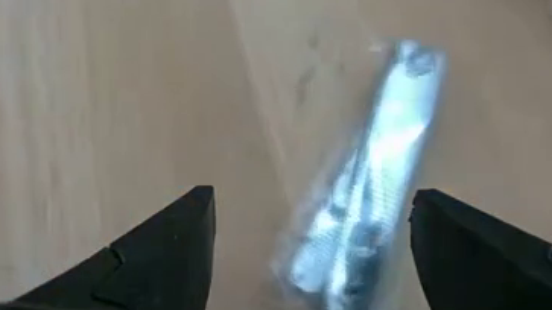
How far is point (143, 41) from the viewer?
14.7 centimetres

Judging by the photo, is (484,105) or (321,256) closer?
(321,256)

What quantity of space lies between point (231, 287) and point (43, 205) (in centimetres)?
5.1

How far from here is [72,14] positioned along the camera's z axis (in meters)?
0.15

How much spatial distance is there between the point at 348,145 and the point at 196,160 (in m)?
0.04

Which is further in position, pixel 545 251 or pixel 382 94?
pixel 382 94

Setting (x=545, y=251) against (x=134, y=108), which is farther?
(x=134, y=108)

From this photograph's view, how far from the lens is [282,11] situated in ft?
0.53

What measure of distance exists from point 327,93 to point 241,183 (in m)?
0.04

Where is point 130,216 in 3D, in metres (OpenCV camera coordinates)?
(-0.036, 0.015, 0.123)

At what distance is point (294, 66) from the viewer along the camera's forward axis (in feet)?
0.49

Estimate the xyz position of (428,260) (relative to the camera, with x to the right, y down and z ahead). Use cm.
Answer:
(2.9, 2.0, 9.8)

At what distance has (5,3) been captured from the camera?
146mm

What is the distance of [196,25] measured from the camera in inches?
6.02

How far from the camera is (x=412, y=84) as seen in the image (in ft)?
0.47

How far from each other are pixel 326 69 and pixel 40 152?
0.279 feet

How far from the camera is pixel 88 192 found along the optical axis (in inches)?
4.91
